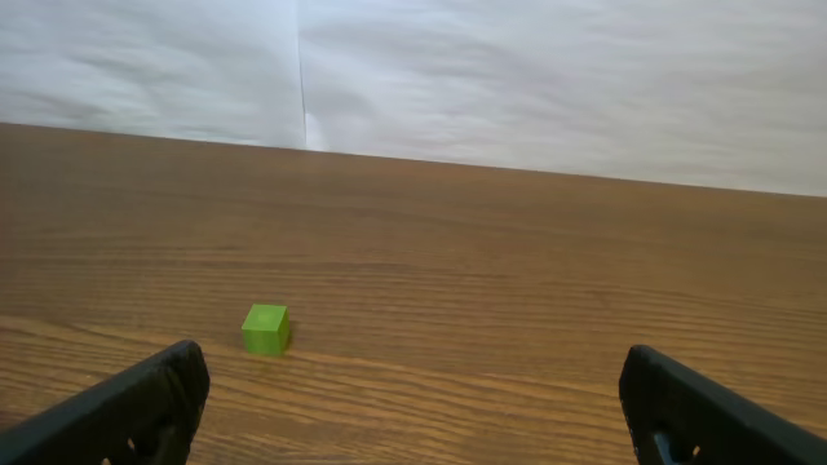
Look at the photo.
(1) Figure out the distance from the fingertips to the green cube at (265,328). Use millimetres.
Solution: about 235 mm
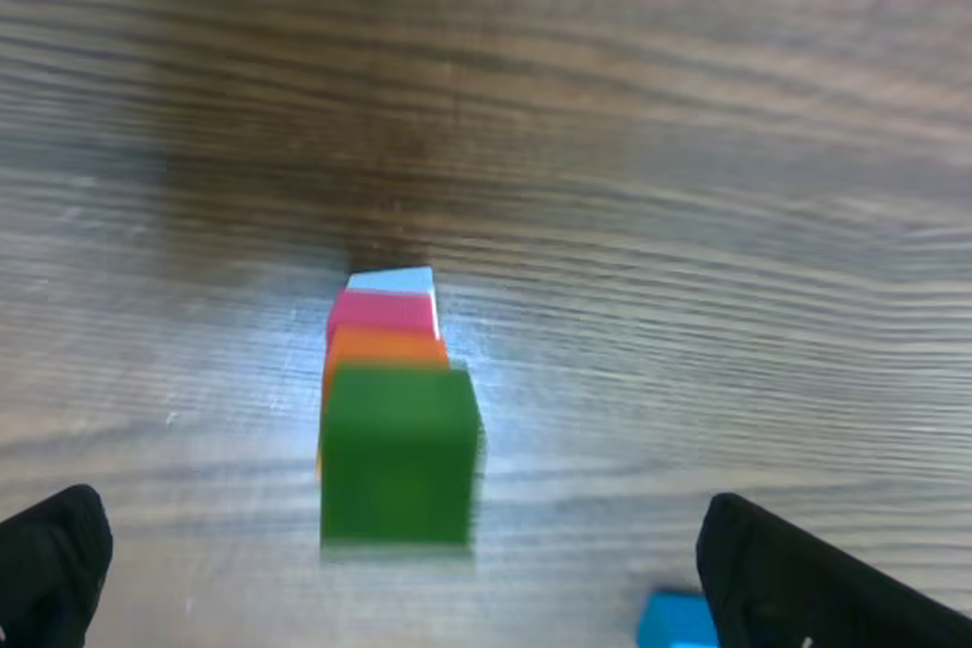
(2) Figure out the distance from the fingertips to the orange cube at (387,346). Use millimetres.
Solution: about 41 mm
